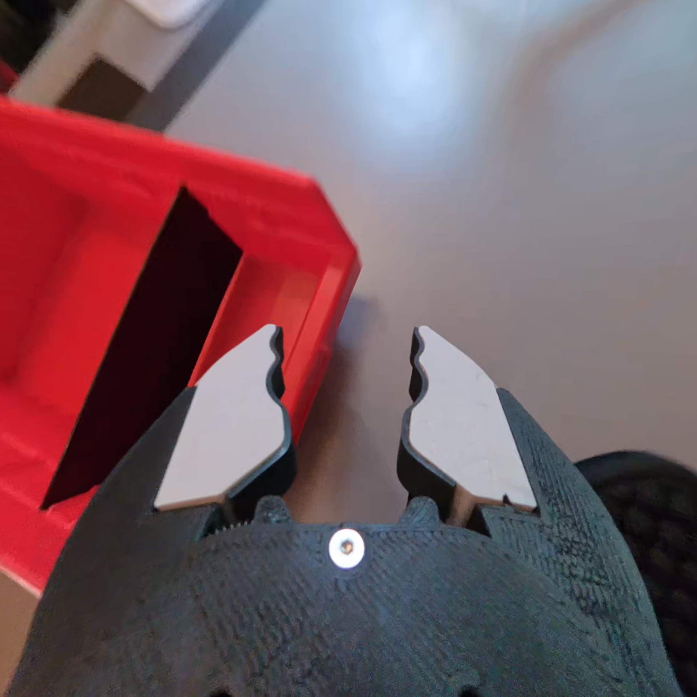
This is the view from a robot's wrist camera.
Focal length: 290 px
The grey table @ (490,188) and the red bin @ (94,264): distance? (Unit: m) -> About 0.342 meters.
At what distance from the camera does the red bin @ (94,264) appear? (Unit: m) -> About 0.265 meters.
What's the camera depth reading for the black divider @ (151,358)? (Unit: m) -> About 0.190 meters.
Between the point at (168,284) and the grey table @ (490,188), what's closest to the camera? -> The point at (168,284).
